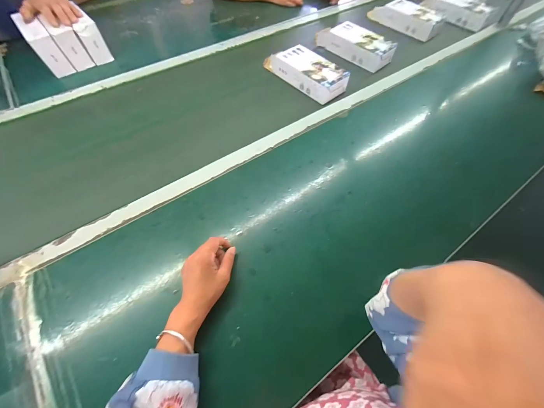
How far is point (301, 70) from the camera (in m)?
0.65
